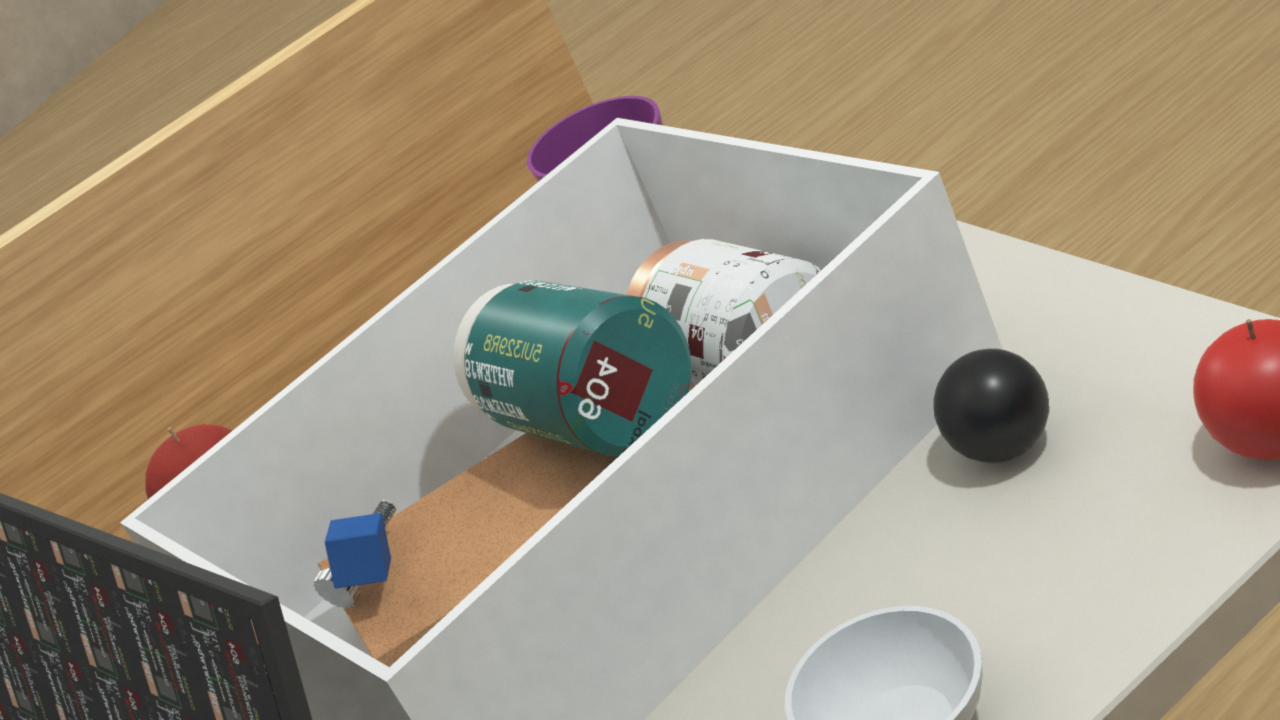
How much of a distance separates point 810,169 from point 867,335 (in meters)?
0.122

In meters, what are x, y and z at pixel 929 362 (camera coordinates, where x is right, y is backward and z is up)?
(0.149, -1.014, -0.001)

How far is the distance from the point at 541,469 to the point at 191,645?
0.291m

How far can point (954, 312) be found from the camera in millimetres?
1019

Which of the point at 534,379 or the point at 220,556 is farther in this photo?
the point at 220,556

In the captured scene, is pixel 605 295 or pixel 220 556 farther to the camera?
pixel 220 556

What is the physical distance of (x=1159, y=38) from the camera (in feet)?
8.797

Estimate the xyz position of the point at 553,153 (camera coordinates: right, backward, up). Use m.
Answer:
(-0.057, -1.285, 0.135)

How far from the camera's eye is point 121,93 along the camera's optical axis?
4177 mm

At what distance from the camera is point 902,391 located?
1.006 m

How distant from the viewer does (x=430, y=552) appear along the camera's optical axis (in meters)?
1.028

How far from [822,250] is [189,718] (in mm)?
456

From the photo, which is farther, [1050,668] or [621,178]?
[621,178]

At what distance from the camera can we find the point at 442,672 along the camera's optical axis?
0.852 m

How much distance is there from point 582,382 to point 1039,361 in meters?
0.248

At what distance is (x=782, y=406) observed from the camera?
952 millimetres

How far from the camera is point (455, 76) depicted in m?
1.449

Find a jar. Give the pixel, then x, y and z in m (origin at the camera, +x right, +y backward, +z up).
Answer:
(572, 363), at (-0.033, -0.968, -0.002)
